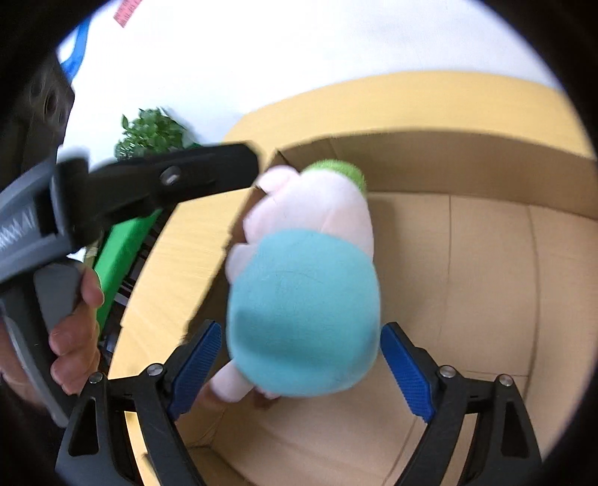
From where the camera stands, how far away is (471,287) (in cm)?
16.6

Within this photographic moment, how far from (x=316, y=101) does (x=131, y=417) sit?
899 millimetres

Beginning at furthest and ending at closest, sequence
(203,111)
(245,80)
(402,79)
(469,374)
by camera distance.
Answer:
(203,111)
(245,80)
(402,79)
(469,374)

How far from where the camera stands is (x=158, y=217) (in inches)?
38.88

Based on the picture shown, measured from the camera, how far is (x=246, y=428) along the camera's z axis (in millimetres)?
194

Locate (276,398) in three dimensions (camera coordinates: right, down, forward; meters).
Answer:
(-0.023, 0.141, 0.201)

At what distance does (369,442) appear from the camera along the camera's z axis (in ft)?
0.47

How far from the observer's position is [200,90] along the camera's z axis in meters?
0.66

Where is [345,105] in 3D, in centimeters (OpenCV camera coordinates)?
(11.0, -36.7, 45.6)

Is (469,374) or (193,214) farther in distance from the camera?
(193,214)

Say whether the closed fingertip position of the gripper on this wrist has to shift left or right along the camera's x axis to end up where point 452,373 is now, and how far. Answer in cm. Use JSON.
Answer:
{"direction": "right", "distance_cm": 5.7}

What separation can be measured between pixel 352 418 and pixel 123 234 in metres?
1.17

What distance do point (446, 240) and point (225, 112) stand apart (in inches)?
35.64

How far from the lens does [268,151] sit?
487mm

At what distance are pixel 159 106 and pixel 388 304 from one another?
1193mm

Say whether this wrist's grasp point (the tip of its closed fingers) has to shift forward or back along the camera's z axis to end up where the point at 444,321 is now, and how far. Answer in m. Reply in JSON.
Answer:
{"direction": "forward", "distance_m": 0.037}

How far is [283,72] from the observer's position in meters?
0.55

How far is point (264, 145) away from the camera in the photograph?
1.705 feet

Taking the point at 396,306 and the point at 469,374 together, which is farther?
the point at 396,306

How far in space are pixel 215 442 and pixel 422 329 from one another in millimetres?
264

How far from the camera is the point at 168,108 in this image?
763mm

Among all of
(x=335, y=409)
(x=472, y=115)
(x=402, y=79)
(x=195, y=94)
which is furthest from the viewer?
(x=195, y=94)

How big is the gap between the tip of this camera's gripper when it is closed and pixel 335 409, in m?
0.11

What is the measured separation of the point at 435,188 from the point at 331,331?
0.777ft

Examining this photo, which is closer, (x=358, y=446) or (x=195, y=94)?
(x=358, y=446)

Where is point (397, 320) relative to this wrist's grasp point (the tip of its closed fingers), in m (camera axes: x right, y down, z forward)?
(0.087, 0.019, 0.059)

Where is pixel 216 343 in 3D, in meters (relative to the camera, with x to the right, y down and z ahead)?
(-0.041, 0.042, 0.104)
